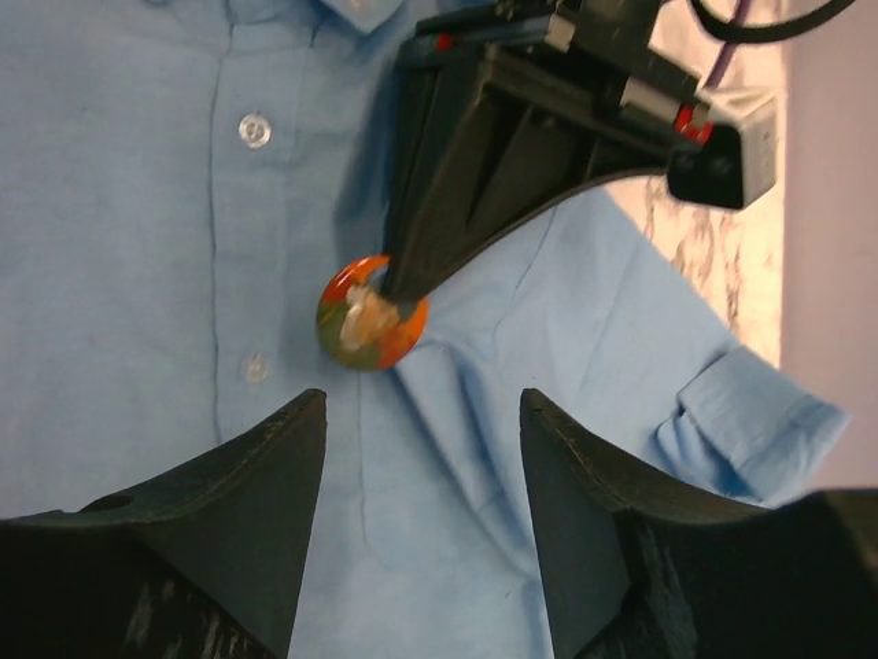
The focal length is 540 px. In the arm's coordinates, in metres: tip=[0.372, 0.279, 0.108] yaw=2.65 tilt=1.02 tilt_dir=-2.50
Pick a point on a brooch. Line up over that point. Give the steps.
Brooch: pixel (372, 316)
Where the gripper would land: (310, 383)
Error right in the image ≈ 0.009 m
Error up in the image ≈ 0.025 m
Image right, in the arm's axes = (cos(yaw), sin(yaw)) = (cos(2.65), sin(2.65)) = (-0.882, 0.472)
Image up, in the arm's axes = (-sin(yaw), cos(yaw)) = (-0.472, -0.882)
Move = error right × image right + error up × image up = 0.009 × (-0.882, 0.472) + 0.025 × (-0.472, -0.882) = (-0.020, -0.018) m
New position = tip + move = (0.372, 0.279) + (-0.020, -0.018) = (0.352, 0.261) m
Length of the move = √((-0.020)² + (-0.018)²) = 0.027 m
Lined up before the move (within 0.02 m)? 0.027 ≥ 0.02, so no
